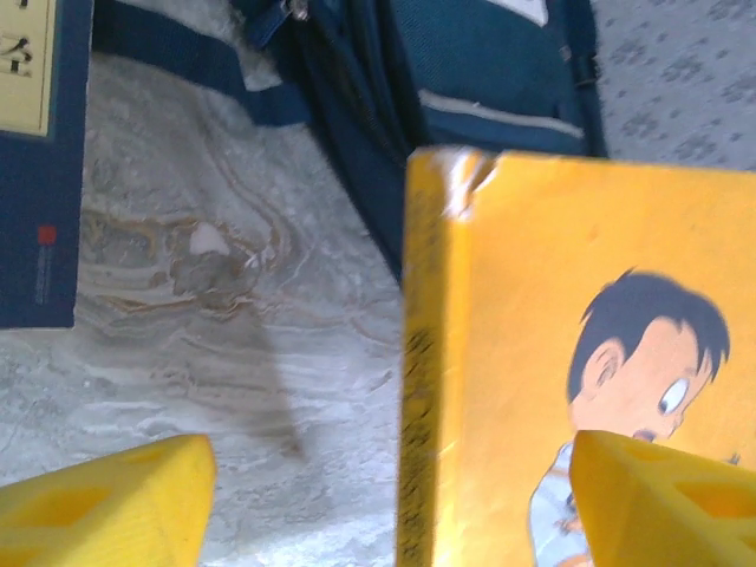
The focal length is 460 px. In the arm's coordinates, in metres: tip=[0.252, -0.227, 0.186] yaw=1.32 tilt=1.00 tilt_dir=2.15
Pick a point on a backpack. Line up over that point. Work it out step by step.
Backpack: pixel (390, 77)
Spot straight below the gripper: (114, 413)
Gap right in the picture ≈ 0.117 m
Gap up in the picture ≈ 0.202 m
Picture right, in the arm's axes = (cos(yaw), sin(yaw)) = (cos(1.32), sin(1.32)) = (0.248, 0.969)
Picture up, in the arm's axes = (-sin(yaw), cos(yaw)) = (-0.969, 0.248)
Move = gap right × picture right + gap up × picture up = 0.117 × (0.248, 0.969) + 0.202 × (-0.969, 0.248) = (-0.167, 0.163) m
New position = tip + move = (0.252, -0.227) + (-0.167, 0.163) = (0.085, -0.064) m
Length of the move = √((-0.167)² + 0.163²) = 0.233 m
Lined up before the move (within 0.02 m)? 0.233 ≥ 0.02, so no
